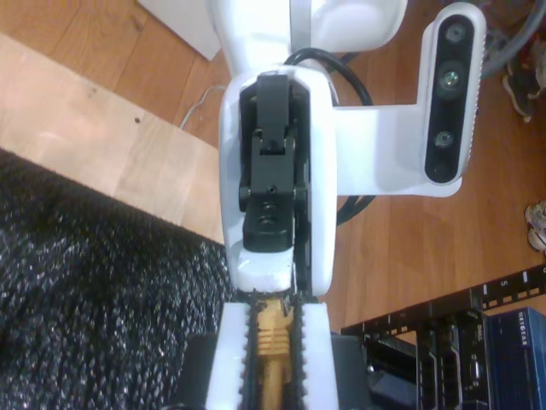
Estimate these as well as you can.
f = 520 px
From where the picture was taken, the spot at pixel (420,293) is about 7.2 feet away.
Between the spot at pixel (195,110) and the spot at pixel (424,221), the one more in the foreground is the spot at pixel (195,110).
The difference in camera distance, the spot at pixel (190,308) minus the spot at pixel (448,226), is -6.5 feet.
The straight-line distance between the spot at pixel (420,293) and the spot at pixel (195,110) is 3.9 feet.
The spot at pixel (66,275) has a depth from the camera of 1.5 feet.
